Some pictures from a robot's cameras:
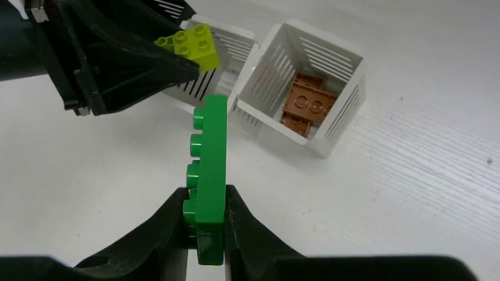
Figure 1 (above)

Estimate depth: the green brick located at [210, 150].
13.0 centimetres
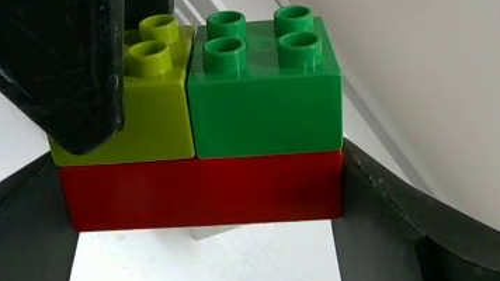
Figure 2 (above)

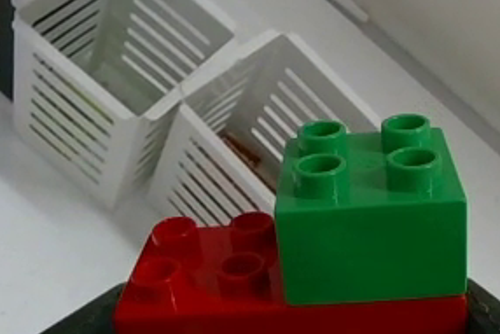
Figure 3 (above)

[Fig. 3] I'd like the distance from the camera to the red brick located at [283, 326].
12.4 centimetres
